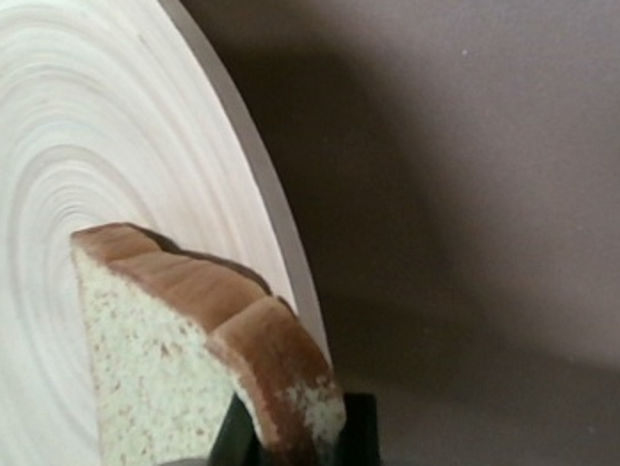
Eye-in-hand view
pixel (562,324)-pixel (329,232) closer to camera ... pixel (562,324)
pixel (310,73) depth value ... 0.21 metres
depth to pixel (23,203) ... 0.28 metres
which farther pixel (91,203) vs pixel (304,96) ... pixel (91,203)
pixel (370,381) depth value ... 0.23 metres
